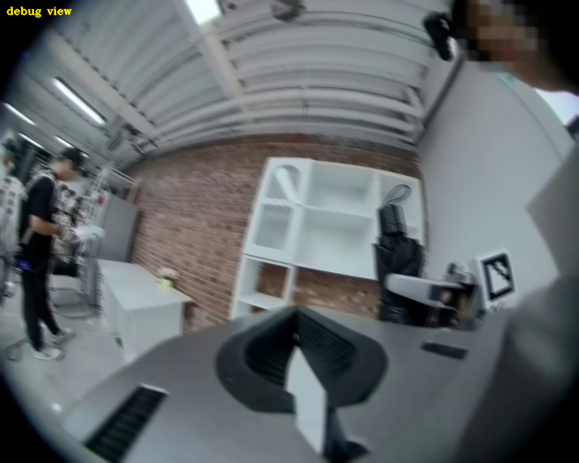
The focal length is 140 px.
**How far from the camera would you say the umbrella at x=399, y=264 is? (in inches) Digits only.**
6.4

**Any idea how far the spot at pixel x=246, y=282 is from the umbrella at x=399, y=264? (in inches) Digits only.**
30.7

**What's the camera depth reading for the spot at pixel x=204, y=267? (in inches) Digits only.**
43.7

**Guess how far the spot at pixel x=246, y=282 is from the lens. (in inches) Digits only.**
30.8

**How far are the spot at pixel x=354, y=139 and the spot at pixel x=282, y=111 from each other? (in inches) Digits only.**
28.6

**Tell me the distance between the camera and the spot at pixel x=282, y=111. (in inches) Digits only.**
40.1

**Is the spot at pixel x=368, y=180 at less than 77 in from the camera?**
yep

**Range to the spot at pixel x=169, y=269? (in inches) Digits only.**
42.2

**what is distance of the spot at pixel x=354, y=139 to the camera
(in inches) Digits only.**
45.2

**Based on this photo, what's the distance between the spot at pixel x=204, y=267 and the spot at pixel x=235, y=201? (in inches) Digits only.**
25.2

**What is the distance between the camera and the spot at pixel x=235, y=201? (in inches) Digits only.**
47.1

